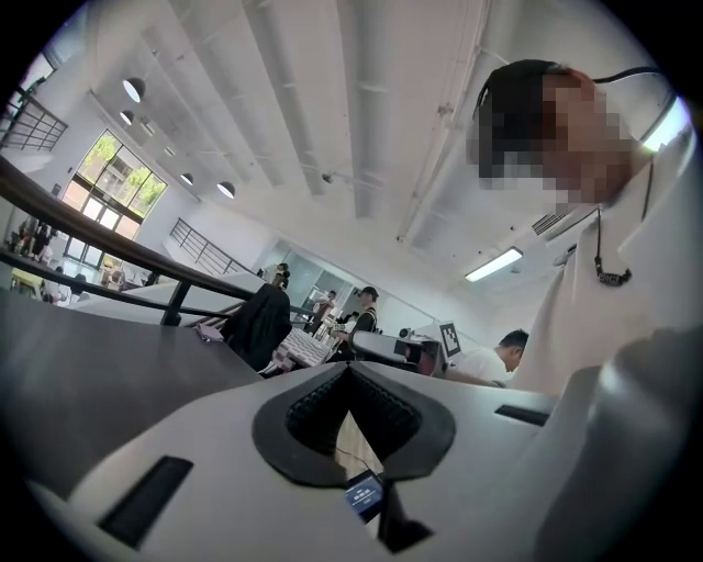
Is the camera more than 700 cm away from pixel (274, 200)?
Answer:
no
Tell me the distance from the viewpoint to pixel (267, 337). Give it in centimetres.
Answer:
107.1 cm
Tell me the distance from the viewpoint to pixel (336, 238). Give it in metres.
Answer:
3.940 m
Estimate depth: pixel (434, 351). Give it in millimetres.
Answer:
229 mm
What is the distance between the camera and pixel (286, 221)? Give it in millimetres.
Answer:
3825 mm
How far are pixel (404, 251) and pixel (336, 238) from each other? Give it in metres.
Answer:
1.718 m
